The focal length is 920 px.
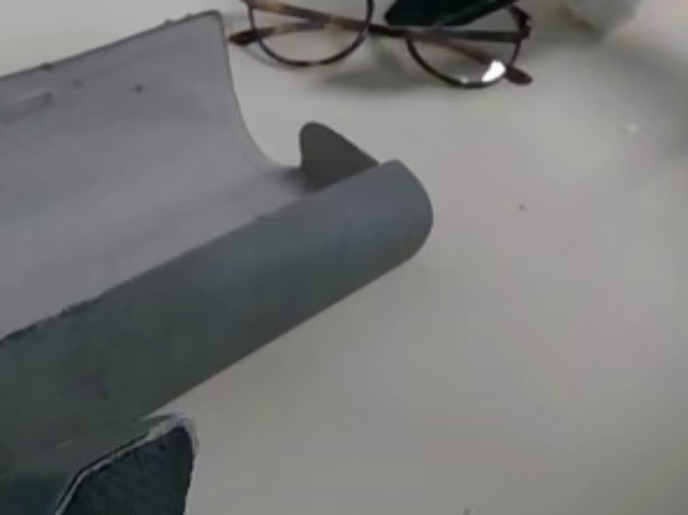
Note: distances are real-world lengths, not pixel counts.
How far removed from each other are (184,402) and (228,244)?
0.04m

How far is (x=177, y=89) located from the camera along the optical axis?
34.0 cm

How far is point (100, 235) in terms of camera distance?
0.29 m

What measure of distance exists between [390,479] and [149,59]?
180 mm

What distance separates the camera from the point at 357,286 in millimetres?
282

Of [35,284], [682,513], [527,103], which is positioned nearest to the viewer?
[682,513]

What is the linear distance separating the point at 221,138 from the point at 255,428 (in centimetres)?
13.7

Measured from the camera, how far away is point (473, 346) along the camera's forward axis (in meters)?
0.27

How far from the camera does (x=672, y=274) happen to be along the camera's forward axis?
0.30 metres

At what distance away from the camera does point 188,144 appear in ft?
1.10

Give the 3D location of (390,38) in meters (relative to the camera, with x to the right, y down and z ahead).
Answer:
(0.022, -0.096, 0.419)

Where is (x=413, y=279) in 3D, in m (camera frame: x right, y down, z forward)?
(0.022, 0.008, 0.290)

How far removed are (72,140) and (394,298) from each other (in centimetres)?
12.0

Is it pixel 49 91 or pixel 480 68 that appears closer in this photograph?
pixel 49 91

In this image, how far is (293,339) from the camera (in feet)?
0.87

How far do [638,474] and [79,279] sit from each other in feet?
0.55

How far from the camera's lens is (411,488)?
224 millimetres

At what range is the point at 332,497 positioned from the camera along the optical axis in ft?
0.72

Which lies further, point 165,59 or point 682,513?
point 165,59

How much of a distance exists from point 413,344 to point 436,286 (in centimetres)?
2.8

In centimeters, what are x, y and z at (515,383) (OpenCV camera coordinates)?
(4.9, 3.6, 25.5)

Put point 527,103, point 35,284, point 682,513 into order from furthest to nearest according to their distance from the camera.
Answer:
point 527,103 → point 35,284 → point 682,513
